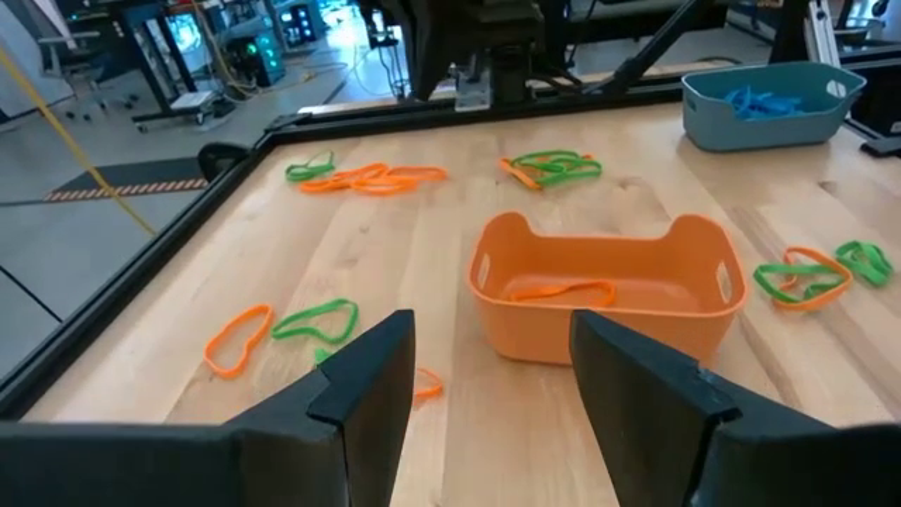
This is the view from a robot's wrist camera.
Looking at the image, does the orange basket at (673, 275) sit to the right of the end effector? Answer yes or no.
yes
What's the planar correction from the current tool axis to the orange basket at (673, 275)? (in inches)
right: 5.6 in, down: 2.6 in
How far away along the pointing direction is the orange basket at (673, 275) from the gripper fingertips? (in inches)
7.9 in
